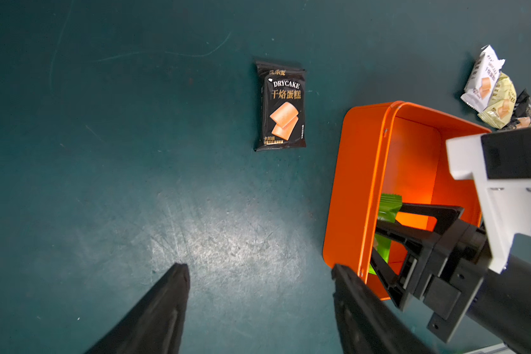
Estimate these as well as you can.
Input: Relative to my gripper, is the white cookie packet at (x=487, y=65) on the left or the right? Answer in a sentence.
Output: The white cookie packet at (x=487, y=65) lies to the gripper's right.
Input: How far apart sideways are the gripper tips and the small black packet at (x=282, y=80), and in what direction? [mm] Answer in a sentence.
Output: In the left-right direction, the small black packet at (x=282, y=80) is displaced from the claw by 18 mm right.
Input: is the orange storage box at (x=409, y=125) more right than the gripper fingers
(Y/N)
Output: Y
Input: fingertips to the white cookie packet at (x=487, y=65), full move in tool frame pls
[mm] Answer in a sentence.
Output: The TCP reaches the white cookie packet at (x=487, y=65) after a tool-frame translation of 332 mm right, 61 mm up and 274 mm forward.
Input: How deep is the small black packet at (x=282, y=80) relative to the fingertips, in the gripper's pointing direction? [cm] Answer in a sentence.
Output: Measured along the approach axis, the fingertips are short of the small black packet at (x=282, y=80) by 13.8 cm.
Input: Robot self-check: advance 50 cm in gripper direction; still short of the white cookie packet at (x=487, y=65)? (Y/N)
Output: N
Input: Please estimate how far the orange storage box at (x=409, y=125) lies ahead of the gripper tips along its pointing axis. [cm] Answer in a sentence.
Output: The along-axis distance from the fingertips to the orange storage box at (x=409, y=125) works out to 20.3 cm.
